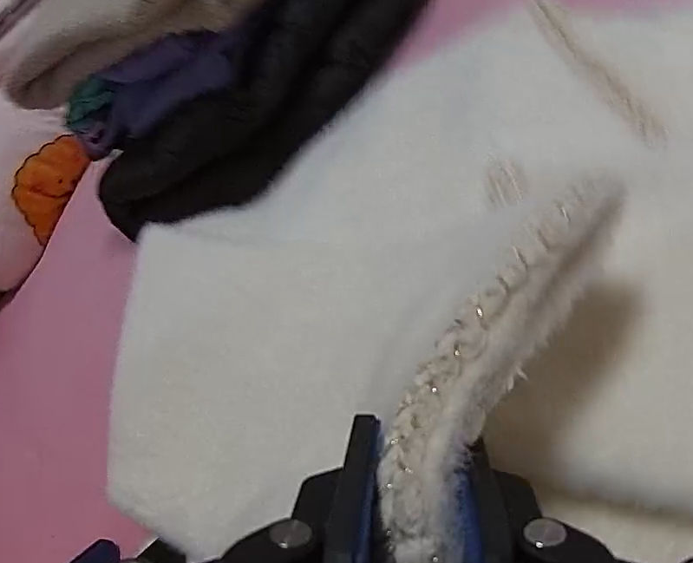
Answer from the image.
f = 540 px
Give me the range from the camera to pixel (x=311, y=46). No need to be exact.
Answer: 15 inches.
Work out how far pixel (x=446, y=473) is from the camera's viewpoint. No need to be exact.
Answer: 4 inches.
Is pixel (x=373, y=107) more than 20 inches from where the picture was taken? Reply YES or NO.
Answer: NO.
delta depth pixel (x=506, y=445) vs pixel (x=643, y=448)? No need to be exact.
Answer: 1 inch.
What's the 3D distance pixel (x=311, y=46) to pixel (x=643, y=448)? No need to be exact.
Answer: 14 inches.
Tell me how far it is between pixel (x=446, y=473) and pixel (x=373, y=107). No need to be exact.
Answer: 12 inches.
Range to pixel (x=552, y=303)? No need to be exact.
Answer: 5 inches.
